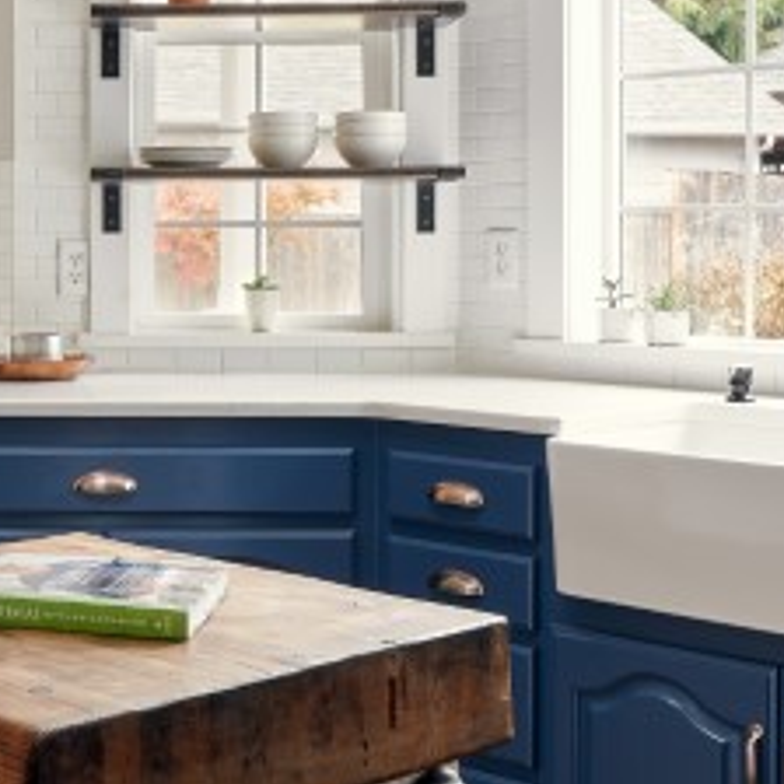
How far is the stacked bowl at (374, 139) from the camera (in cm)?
405.9
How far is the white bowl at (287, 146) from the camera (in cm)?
409.0
